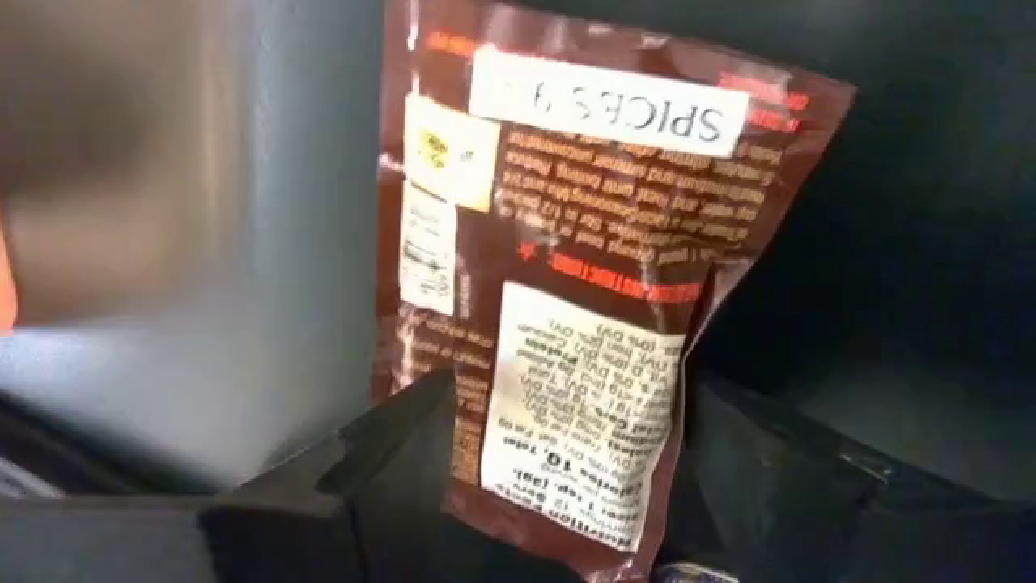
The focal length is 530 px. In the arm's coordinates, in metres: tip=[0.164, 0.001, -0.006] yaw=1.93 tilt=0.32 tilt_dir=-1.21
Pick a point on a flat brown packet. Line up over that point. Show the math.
Flat brown packet: pixel (591, 276)
Spot straight below the gripper: (571, 387)
Offset right in the image ≈ 0.006 m
Offset up in the image ≈ 0.030 m
Image right, in the arm's axes = (cos(yaw), sin(yaw)) = (cos(1.93), sin(1.93)) = (-0.352, 0.936)
Image up, in the arm's axes = (-sin(yaw), cos(yaw)) = (-0.936, -0.352)
Move = offset right × image right + offset up × image up = 0.006 × (-0.352, 0.936) + 0.030 × (-0.936, -0.352) = (-0.030, -0.005) m
New position = tip + move = (0.164, 0.001) + (-0.030, -0.005) = (0.134, -0.004) m
Distance to move = √((-0.030)² + (-0.005)²) = 0.030 m
Lined up before the move (within 0.02 m)? 0.030 ≥ 0.02, so no
